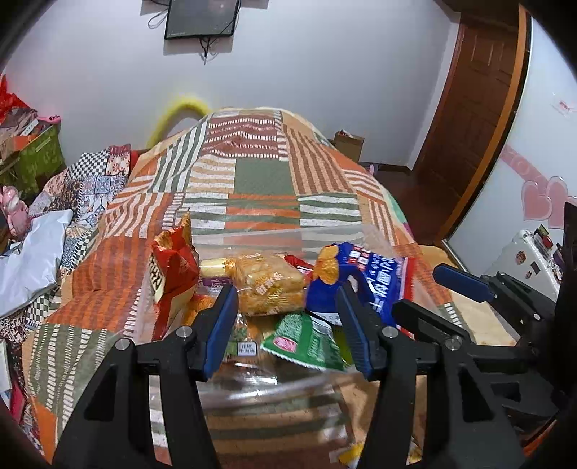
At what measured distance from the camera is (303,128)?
0.622m

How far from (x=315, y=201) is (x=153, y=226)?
26.9 cm

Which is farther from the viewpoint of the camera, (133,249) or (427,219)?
(427,219)

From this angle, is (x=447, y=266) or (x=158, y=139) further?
(x=158, y=139)

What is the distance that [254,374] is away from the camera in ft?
0.398

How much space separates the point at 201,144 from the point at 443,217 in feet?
6.634

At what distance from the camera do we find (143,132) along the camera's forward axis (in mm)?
1108

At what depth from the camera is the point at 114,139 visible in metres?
1.031

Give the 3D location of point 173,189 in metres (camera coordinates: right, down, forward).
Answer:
(-0.204, -0.076, 0.348)

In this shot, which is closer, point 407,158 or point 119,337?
point 119,337

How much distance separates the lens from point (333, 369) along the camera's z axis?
0.408 ft

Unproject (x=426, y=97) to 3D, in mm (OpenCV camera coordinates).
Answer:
(1320, -1297, 1534)

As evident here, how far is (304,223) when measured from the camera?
1.162 ft

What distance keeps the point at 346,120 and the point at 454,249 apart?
1.239m

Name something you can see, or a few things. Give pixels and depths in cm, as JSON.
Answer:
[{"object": "red label", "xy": [285, 344], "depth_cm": 13.2}, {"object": "patchwork striped bedspread", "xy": [263, 177], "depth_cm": 41.3}]

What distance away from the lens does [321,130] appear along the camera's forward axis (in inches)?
61.34

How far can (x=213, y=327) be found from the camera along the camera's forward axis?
78 mm

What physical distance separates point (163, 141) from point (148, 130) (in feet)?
2.472
